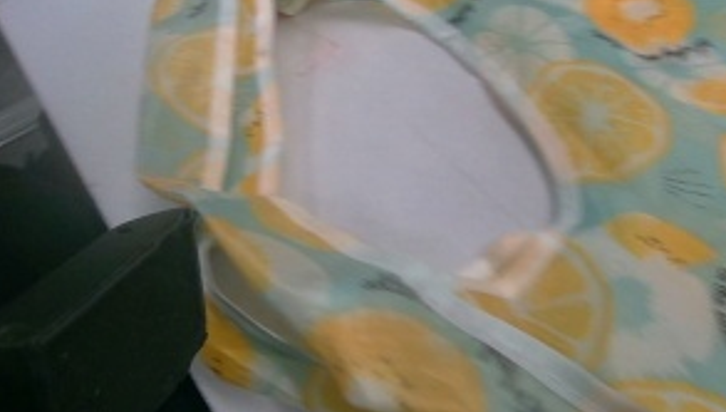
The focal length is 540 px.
[INFO] the tote bag at pixel (638, 120) depth (from camera): 17.9 centimeters.
[INFO] depth at the point at (28, 192): 23.4 centimeters.
[INFO] camera proximity the point at (147, 140) vs the point at (60, 199): The point at (147, 140).
[INFO] distance camera to the point at (610, 358): 13.2 centimeters.
